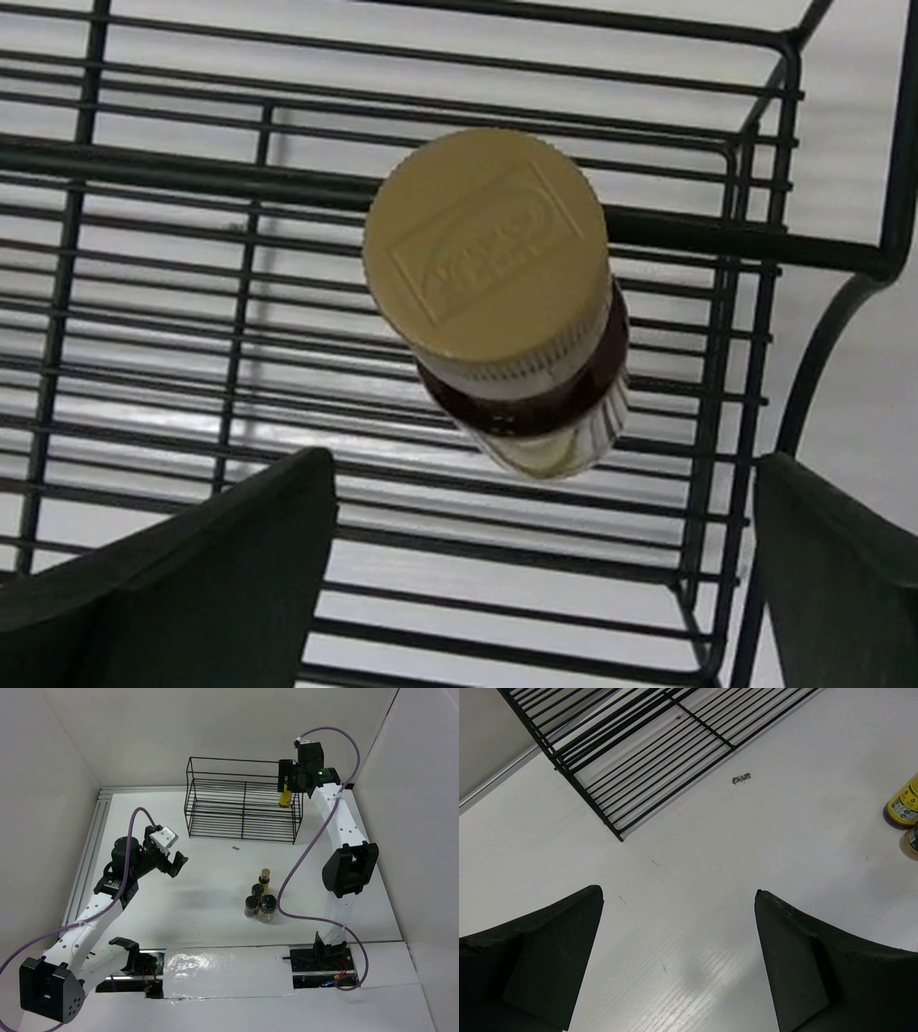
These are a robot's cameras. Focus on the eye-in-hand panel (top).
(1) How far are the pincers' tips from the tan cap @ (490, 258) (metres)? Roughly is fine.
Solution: ~0.06 m.
